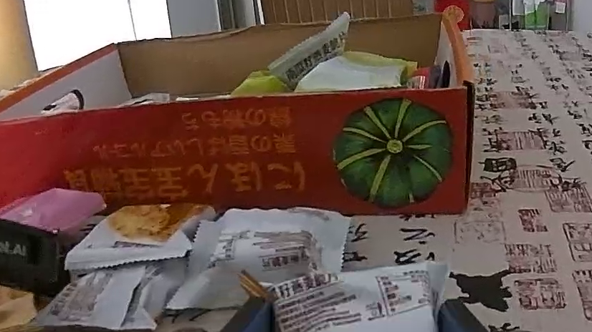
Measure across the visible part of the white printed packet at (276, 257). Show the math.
Physical size ≈ 6.5 cm
Edge pixels: (190, 260), (343, 256)
Size in the image = √((343 − 190)² + (260 − 256)²) = 153 px
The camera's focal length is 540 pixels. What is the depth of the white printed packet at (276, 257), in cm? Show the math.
Distance from the camera = focal length × physical size ÷ size in the image = 540 × 6.5 ÷ 153 = 22.9 cm
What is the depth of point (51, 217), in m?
0.247
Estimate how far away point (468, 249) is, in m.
0.248
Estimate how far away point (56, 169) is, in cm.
29.1
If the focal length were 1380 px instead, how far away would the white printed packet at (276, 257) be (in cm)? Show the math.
Distance from the camera = focal length × physical size ÷ size in the image = 1380 × 6.5 ÷ 153 = 58.6 cm
